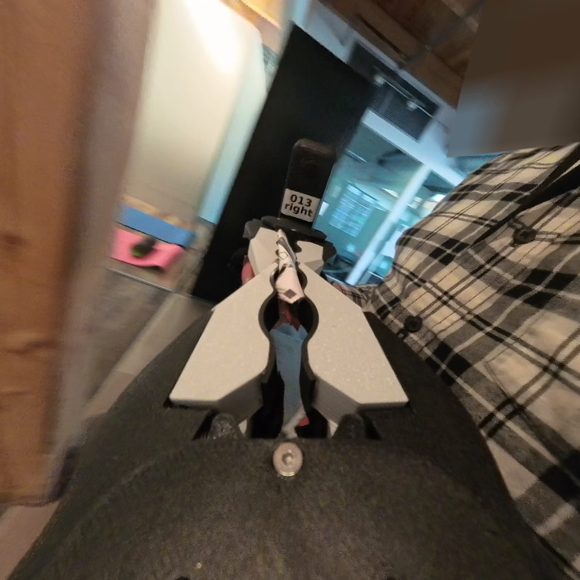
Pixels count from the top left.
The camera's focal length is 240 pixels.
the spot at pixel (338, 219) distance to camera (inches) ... 170.6
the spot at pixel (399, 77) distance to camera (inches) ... 133.6
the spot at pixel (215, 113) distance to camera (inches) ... 60.4
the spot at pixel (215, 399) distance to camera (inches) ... 2.5
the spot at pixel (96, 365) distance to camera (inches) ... 50.1
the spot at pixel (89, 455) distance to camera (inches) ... 2.1
